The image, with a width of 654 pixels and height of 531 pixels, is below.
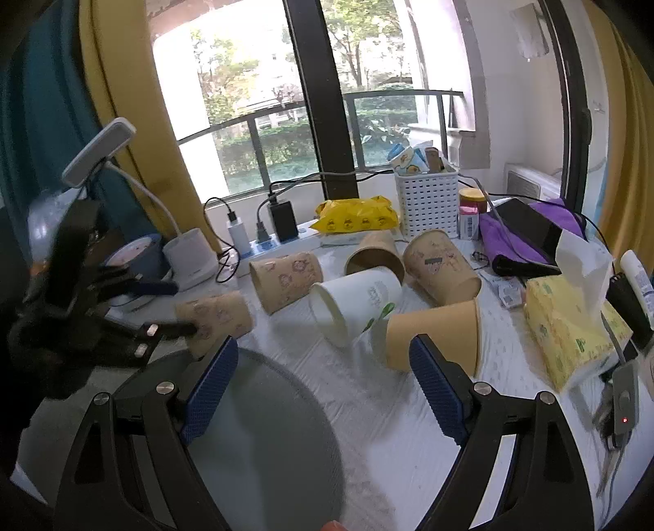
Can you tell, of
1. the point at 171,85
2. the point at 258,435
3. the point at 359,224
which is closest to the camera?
the point at 258,435

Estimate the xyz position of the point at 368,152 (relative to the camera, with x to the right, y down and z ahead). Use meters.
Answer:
(0.390, -1.023, 2.001)

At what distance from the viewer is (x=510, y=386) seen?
0.534 ft

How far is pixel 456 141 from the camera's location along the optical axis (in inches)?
69.33

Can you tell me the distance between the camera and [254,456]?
0.165m

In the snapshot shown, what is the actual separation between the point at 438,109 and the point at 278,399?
2.406m

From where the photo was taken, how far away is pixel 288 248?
43.9 centimetres

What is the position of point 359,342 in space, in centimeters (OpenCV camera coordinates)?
(3.9, 7.8, 25.9)

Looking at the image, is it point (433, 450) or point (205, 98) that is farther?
point (205, 98)

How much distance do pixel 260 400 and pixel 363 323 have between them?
0.126 m

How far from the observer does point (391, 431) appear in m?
0.169

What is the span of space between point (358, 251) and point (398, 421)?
186 mm

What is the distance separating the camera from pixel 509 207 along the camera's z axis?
334 mm

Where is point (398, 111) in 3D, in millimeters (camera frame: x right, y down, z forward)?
(656, -1378, 1808)

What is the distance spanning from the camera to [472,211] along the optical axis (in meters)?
0.352

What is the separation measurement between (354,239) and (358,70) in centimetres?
207.5

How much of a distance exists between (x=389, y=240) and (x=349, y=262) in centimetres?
6.4

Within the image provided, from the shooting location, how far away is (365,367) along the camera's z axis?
232 mm

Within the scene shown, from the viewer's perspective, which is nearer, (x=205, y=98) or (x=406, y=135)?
(x=205, y=98)

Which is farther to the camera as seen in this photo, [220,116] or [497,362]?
[220,116]

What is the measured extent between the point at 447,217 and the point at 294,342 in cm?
30.4

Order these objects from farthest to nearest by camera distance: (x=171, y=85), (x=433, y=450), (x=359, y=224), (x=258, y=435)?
(x=171, y=85), (x=359, y=224), (x=258, y=435), (x=433, y=450)

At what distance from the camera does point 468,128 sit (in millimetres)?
1700
